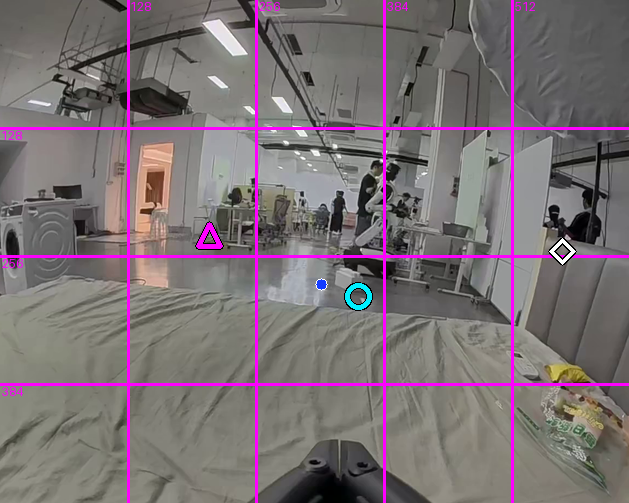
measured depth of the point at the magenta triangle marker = 6.73 m.
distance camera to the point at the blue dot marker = 3.54 m.
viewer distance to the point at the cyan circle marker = 3.14 m.
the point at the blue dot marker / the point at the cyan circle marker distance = 0.55 m.
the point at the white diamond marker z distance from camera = 0.78 m.
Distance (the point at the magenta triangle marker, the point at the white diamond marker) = 6.73 m.
